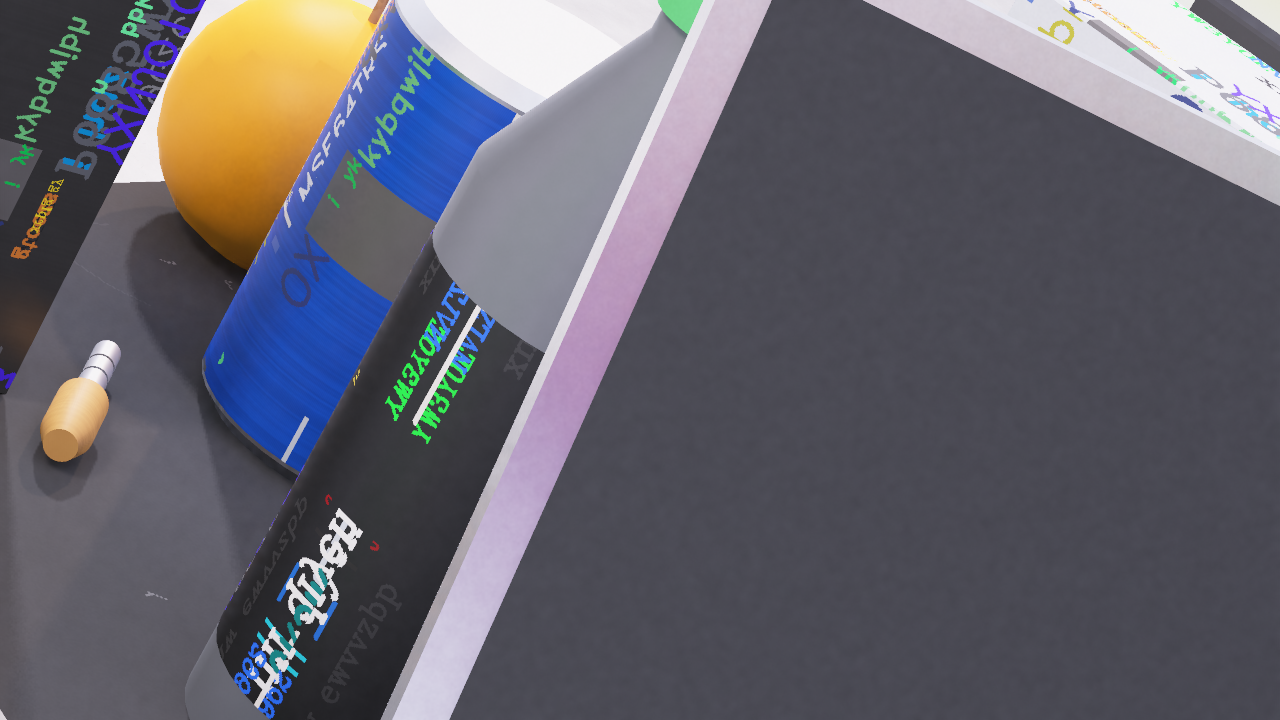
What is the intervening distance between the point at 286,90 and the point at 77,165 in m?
0.118

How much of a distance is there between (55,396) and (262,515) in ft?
0.176

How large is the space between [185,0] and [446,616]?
19.8cm

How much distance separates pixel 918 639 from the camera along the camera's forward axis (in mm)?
637

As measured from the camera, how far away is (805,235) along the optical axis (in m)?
0.627

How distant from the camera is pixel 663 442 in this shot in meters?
0.624

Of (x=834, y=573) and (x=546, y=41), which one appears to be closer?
(x=834, y=573)

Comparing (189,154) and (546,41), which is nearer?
(546,41)

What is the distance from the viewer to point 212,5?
3664 mm

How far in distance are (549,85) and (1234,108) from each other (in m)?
0.158

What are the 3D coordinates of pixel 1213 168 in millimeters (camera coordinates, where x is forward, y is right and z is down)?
(644, 101, -34)

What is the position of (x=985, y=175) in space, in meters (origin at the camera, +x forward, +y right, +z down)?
(0.634, 0.060, -0.032)

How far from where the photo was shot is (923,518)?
0.636 m

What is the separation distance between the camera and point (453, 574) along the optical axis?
620 millimetres

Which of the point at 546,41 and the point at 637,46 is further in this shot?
the point at 546,41

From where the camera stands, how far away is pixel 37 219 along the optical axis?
2.559 feet

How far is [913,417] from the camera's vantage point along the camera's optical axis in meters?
0.634

